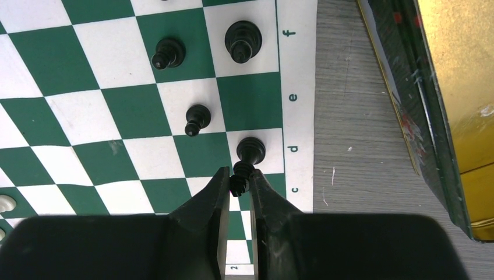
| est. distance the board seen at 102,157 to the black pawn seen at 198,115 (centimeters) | 9 |
